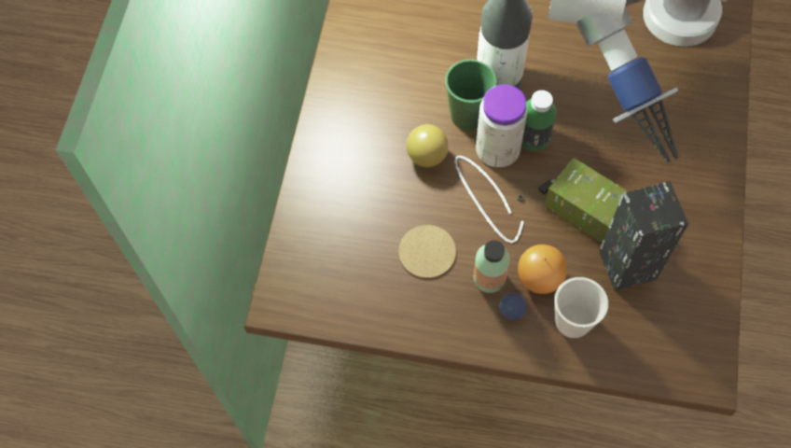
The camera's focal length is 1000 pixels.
From where the picture was taken, the bottle located at column 491, row 267 is about 4.7 ft away.
From where the picture was taken, the cup located at column 470, row 88 is about 5.3 ft away.
Relative to the camera, the box located at column 643, row 235 sits at a depth of 4.4 ft.
The direct distance between the box located at column 643, row 235 and point column 333, row 122 works out to 1.9 ft.
Point column 333, row 122 has a depth from the camera of 5.4 ft.
Judging by eye, point column 649, row 204 is 4.4 ft from the camera.
In camera coordinates, point column 620, row 284 has a depth of 4.9 ft.
From the camera's viewpoint, the closer of point column 607, row 411 and point column 170, row 261 is point column 170, row 261.
